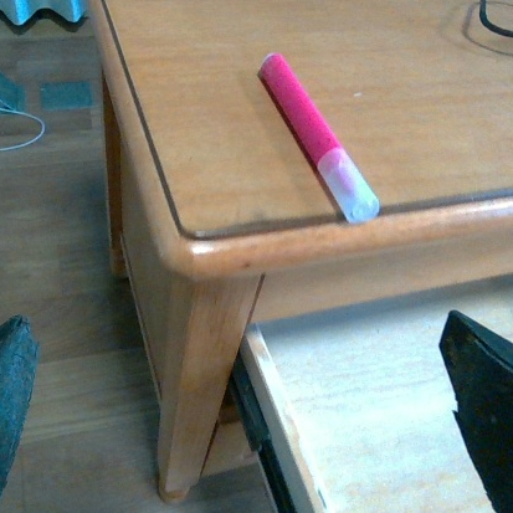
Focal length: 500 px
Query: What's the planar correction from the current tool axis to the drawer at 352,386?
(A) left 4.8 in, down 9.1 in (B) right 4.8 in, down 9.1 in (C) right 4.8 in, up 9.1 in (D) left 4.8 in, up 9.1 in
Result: (B) right 4.8 in, down 9.1 in
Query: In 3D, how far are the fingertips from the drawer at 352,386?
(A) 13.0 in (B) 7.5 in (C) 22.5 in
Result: (A) 13.0 in
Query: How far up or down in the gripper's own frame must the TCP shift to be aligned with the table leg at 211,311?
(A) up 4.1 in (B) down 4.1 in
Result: (B) down 4.1 in
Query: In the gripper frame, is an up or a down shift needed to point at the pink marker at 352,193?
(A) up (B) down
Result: (B) down
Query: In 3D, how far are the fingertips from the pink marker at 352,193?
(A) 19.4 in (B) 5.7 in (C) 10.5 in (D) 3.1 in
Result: (B) 5.7 in
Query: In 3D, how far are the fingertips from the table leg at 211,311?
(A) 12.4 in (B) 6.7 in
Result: (B) 6.7 in
